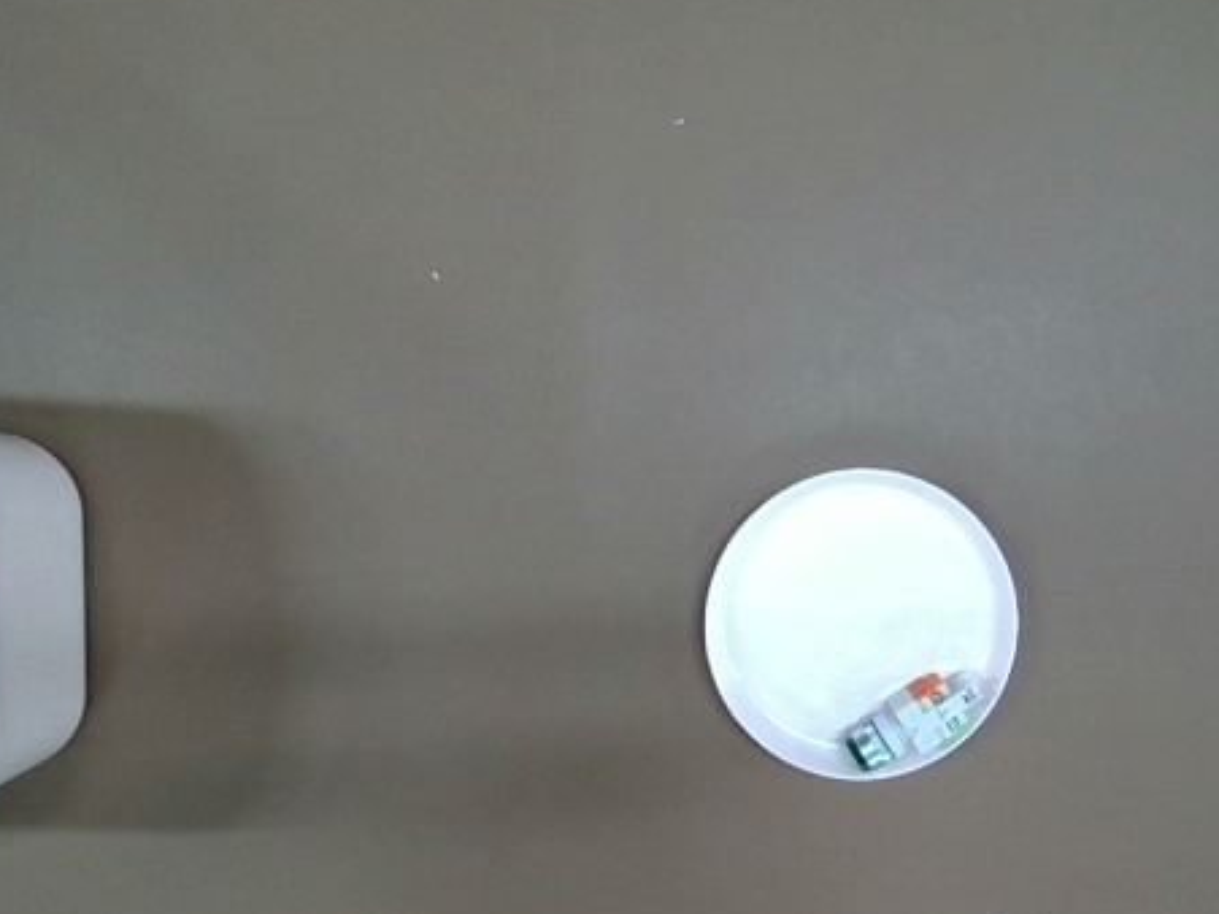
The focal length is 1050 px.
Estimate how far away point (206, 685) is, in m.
0.632
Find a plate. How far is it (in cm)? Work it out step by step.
Location: (860, 585)
Edge pixels: (706, 624), (1017, 624)
Size in pixels = 1017 - 706 = 311 px
Physical size ≈ 18.4 cm
Distance = focal length · physical size / size in pixels = 1050 · 18.4 / 311 = 62.1 cm
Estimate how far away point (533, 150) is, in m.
0.605
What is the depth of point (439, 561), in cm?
62.7
